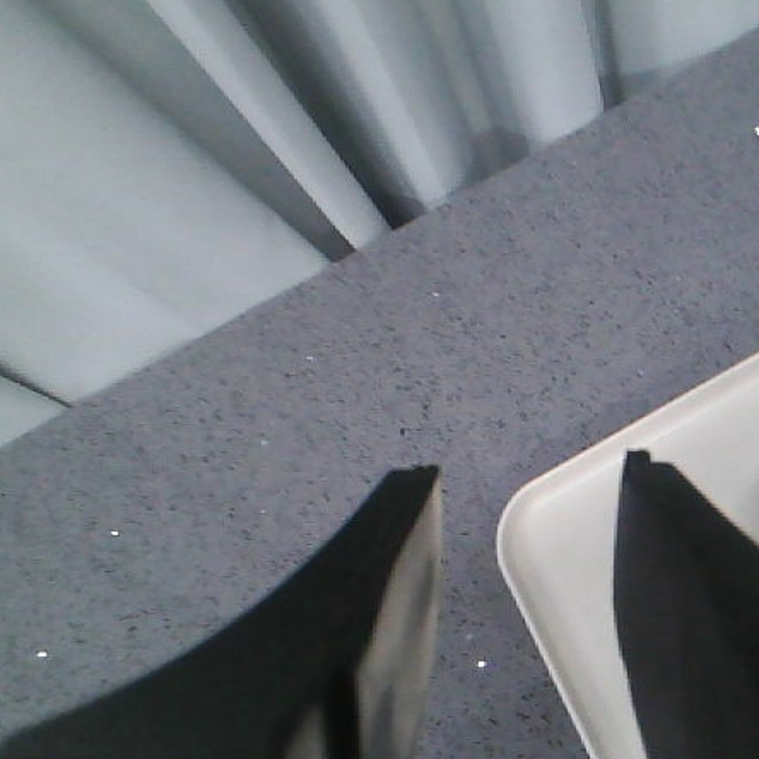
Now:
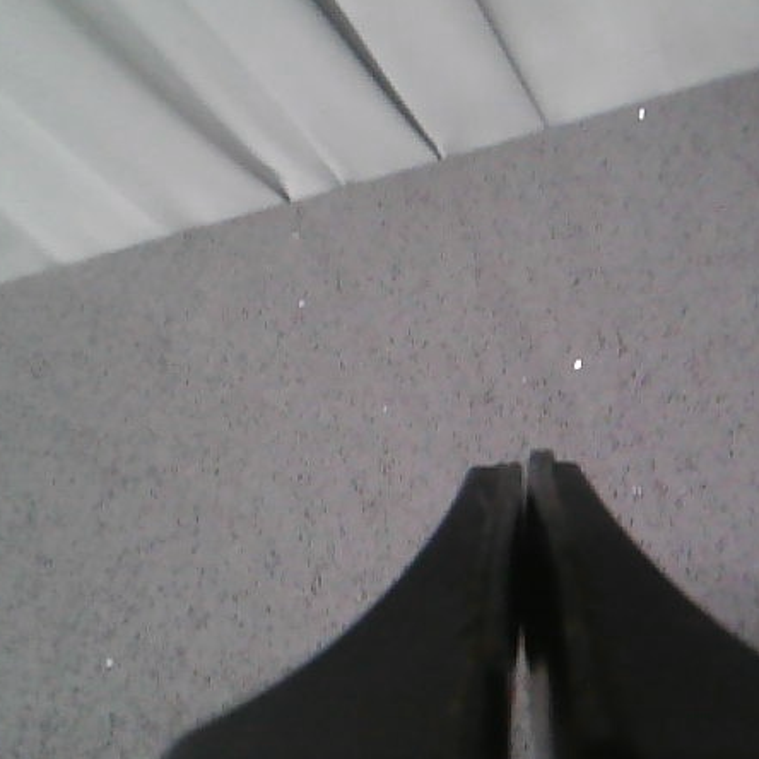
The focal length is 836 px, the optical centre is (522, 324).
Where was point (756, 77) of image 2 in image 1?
[287, 311]
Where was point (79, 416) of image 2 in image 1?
out of view
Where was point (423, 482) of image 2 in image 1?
out of view
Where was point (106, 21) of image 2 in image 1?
out of view
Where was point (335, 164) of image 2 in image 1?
out of view
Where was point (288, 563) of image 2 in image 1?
out of view
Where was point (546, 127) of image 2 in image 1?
[60, 413]
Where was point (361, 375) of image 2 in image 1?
out of view
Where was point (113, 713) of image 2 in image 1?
out of view
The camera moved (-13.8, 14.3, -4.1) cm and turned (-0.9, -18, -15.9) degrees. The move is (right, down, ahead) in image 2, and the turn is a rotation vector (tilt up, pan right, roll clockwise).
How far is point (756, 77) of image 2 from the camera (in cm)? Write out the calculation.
In image 1: (287, 311)
Lens distortion: small
Corrected for the turn = (287, 311) rotated by (0.9, 18, 15.9) degrees = (566, 273)
Disparity in y = 273 - 77 = 196 px
Pixels from centre = 273 - 324 = -51 px
Depth = (focal length * move down - pixels from centre * move ahead) / disparity = (836 * 14.3 - (-51) * (-4.1)) / 196 = (11954.8 - 209.1) / 196 = 11745.7 / 196 = 59.9 cm
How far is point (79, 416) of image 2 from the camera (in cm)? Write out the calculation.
In image 1: out of view, so can't triangulate
Estimated depth: about 64.6 cm
